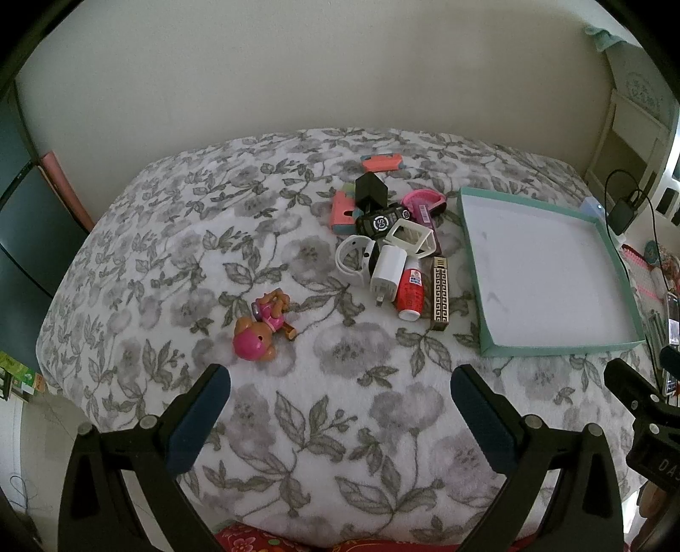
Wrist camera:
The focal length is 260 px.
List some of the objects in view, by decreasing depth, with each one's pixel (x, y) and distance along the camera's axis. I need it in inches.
- black box: [371, 193]; 12.3 in
- white plastic frame: [420, 242]; 10.5 in
- red bottle: [409, 299]; 9.9 in
- black gold patterned box: [440, 320]; 9.3 in
- pink brown toy doll: [252, 339]; 9.1 in

